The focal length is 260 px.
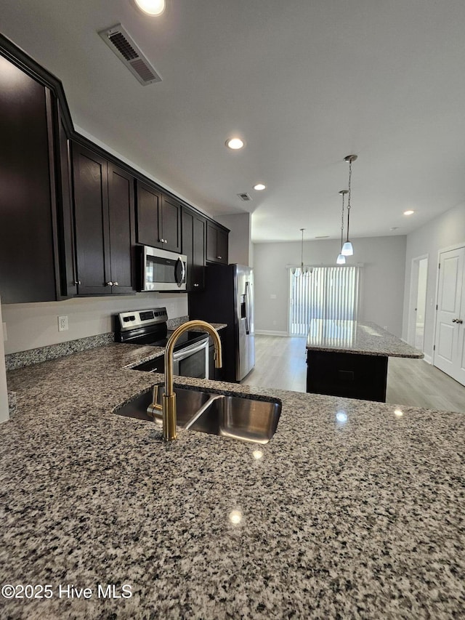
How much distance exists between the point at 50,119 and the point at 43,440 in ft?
4.63

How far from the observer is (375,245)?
6422mm

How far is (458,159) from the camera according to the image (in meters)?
2.56

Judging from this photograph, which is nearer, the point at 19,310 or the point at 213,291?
the point at 19,310

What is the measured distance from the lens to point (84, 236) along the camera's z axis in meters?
1.82

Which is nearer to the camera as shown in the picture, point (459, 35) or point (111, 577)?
point (111, 577)

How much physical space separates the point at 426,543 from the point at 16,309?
216 cm

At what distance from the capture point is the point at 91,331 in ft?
7.38

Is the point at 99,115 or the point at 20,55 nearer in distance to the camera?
the point at 20,55

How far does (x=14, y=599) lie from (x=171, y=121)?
2407 millimetres

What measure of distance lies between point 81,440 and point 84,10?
1800mm

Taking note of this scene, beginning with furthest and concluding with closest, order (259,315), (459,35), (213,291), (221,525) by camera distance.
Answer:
(259,315) → (213,291) → (459,35) → (221,525)

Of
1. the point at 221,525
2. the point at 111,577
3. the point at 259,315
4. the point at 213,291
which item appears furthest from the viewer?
the point at 259,315

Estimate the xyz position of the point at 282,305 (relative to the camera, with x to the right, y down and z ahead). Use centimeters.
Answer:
(140, -12, 732)

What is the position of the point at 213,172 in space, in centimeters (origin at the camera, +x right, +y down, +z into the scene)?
(-20, -145, 279)

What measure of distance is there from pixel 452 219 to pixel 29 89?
5.29 meters

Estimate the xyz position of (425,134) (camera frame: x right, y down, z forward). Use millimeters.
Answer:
(1570, -1431, 2145)

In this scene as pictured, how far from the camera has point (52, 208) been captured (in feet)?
4.15

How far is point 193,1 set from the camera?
3.78 feet

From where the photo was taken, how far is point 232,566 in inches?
17.6

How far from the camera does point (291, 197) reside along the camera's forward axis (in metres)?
3.57

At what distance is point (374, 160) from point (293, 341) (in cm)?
466

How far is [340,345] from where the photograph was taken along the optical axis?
7.09 ft
